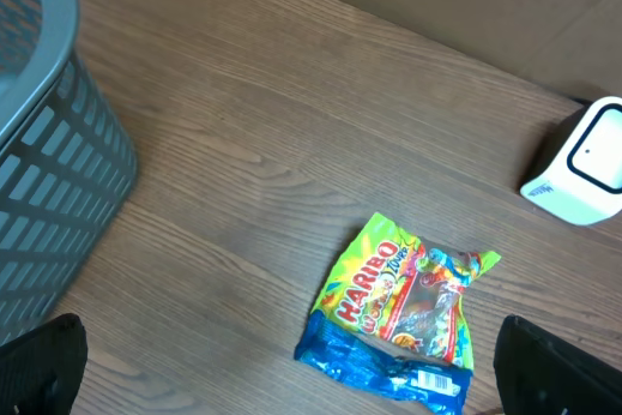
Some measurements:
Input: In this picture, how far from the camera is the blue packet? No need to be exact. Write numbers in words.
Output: Forty centimetres
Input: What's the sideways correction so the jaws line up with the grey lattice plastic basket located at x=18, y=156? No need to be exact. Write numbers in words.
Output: Left by sixteen centimetres
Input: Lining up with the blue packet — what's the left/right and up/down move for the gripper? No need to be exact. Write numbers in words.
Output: Right by twelve centimetres and down by twenty-seven centimetres
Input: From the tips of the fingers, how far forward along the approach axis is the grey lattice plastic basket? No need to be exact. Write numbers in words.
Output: Fifteen centimetres
